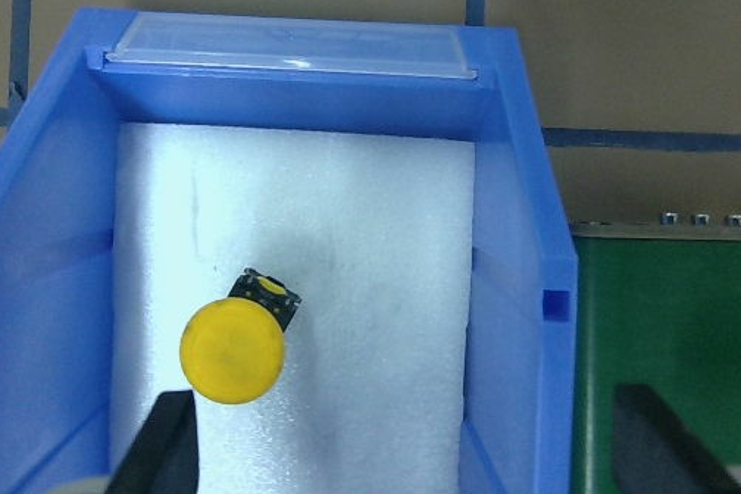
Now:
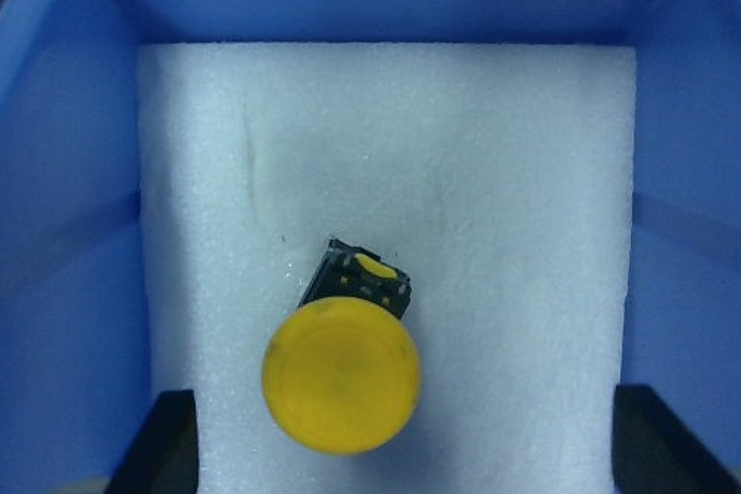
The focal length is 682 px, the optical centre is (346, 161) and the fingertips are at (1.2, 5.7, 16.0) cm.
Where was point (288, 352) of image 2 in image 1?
[198, 331]
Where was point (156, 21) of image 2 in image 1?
[133, 108]
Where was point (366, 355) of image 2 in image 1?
[248, 335]
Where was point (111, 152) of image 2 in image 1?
[95, 197]
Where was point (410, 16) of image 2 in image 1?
[311, 113]
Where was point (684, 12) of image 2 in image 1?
[491, 121]
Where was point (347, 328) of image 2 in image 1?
[237, 317]
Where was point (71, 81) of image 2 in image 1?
[71, 147]
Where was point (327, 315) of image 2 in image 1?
[224, 308]
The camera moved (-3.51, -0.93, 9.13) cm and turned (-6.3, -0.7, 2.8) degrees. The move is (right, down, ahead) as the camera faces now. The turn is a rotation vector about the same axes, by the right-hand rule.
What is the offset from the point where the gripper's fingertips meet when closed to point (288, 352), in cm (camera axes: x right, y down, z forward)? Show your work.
Same point in image 1: (198, 331)
Lens distortion: small
Without the rotation = (198, 331) rotated by (6.3, 0.7, -2.8) degrees = (216, 259)
Shift in y = 259 - 352 = -93 px
Pixels from centre = 259 - 161 = 98 px
Depth = (focal length * move down - pixels from centre * move ahead) / shift = (682 * (-0.93) - 98 * 9.13) / (-93) = (-634.26 - 894.74) / (-93) = -1529 / (-93) = 16.4 cm
Right of the camera = (x - centre x) * depth / focal length = (288 - 346) * 16.4 / 682 = -1.4 cm
Down from the camera = (y - centre y) * depth / focal length = (352 - 161) * 16.4 / 682 = 4.6 cm
From the fingertips = (right, down, depth) - fingertips = (-1.4, 4.6, 16.4) - (1.2, 5.7, 16.0) = (-2.6, -1.1, 0.4) cm
Between the fingers? maybe
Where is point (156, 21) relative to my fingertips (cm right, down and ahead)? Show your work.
Same point in image 1: (133, 108)
Lens distortion: small
Without the rotation = (133, 108) rotated by (6.3, 0.7, -2.8) degrees = (135, 42)
Shift in x = 135 - 156 = -21 px
Pixels from centre = 135 - 346 = -211 px
Depth = (focal length * move right - pixels from centre * move ahead) / shift = (682 * (-3.51) - (-211) * 9.13) / (-21) = (-2393.82 - (-1926.43)) / (-21) = -467.39 / (-21) = 22.3 cm
Right of the camera = (x - centre x) * depth / focal length = (156 - 346) * 22.3 / 682 = -6.2 cm
Down from the camera = (y - centre y) * depth / focal length = (21 - 161) * 22.3 / 682 = -4.6 cm
From the fingertips = (right, down, depth) - fingertips = (-6.2, -4.6, 22.3) - (1.2, 5.7, 16.0) = (-7.4, -10.3, 6.3) cm
Between the fingers? no
